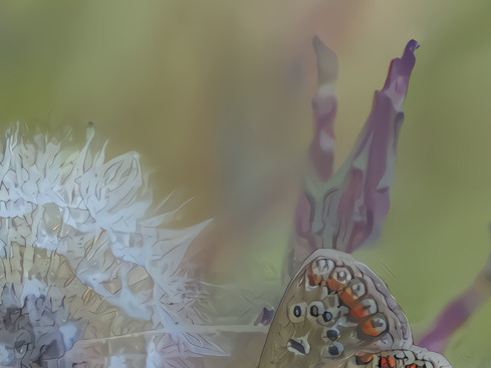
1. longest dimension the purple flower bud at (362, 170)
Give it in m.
0.020 m
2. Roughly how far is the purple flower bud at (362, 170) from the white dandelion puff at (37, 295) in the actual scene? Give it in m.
0.026 m
